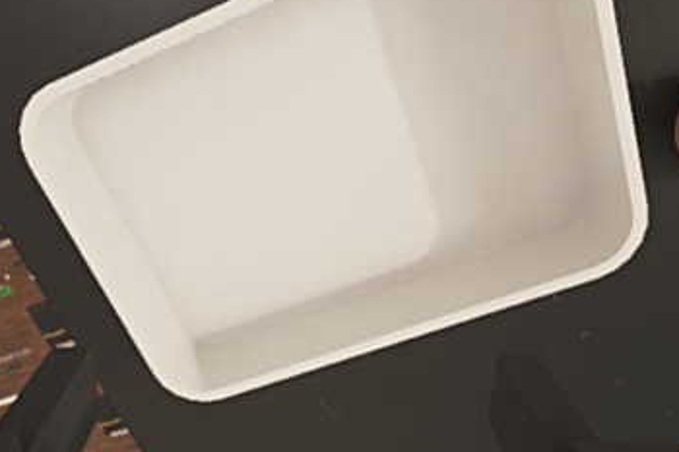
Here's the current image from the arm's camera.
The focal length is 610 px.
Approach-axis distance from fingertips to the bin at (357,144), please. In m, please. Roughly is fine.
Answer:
0.25 metres
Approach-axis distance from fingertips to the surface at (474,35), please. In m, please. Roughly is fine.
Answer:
0.25 metres
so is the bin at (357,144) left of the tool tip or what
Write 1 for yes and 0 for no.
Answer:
0
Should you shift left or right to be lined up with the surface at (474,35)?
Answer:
Right
